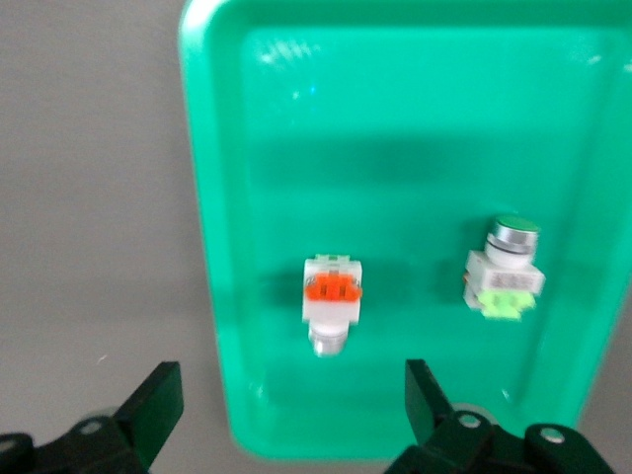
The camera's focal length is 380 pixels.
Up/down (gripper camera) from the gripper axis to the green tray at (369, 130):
up
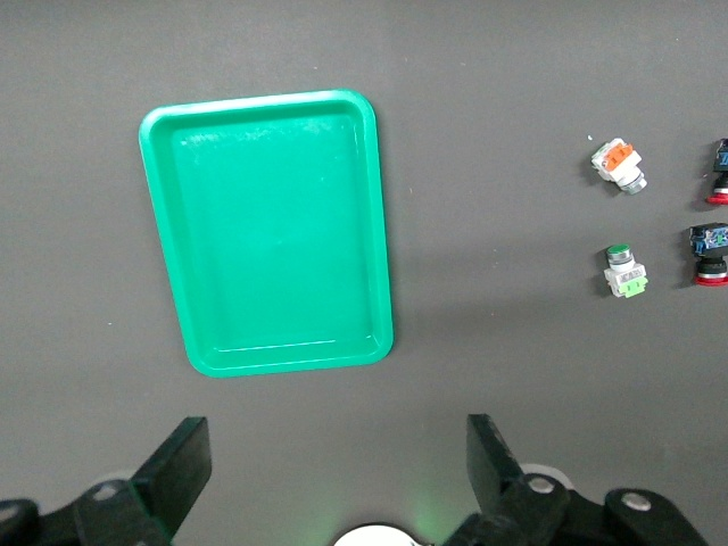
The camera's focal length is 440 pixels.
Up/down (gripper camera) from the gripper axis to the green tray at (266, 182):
up
